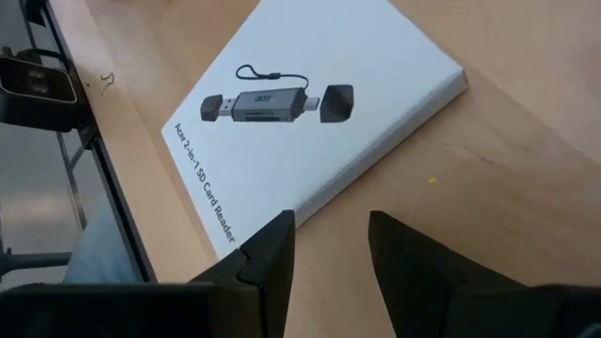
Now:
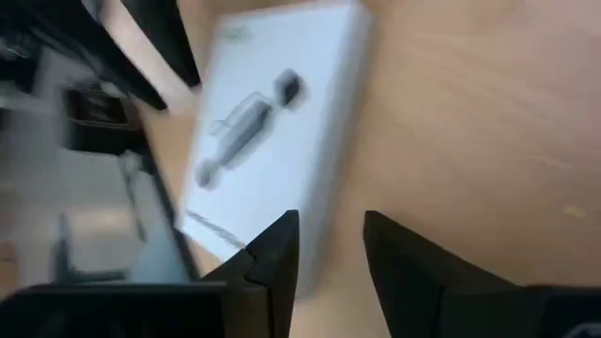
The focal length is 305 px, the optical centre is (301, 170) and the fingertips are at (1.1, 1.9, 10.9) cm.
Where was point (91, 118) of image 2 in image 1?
[29, 92]
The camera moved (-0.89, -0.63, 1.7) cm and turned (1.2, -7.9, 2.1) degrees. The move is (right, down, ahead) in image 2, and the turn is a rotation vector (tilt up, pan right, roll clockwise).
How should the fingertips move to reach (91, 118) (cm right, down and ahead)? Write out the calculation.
Match in image 1: (29, 92)
Lens distortion: small
With the camera's turn undone = (29, 92) rotated by (-1.2, 7.9, -2.1) degrees = (95, 115)
Shift in x = 95 − 91 = 4 px, too small to triangulate
Estimated depth ≈ 21.1 cm
Right of the camera ≈ -14.7 cm
Down from the camera ≈ -3.6 cm
Offset = (right, down, depth) − fingertips = (-14.7, -3.6, 21.1) − (1.1, 1.9, 10.9) = (-15.8, -5.5, 10.2) cm
Would closing now pinch that exact spot? no
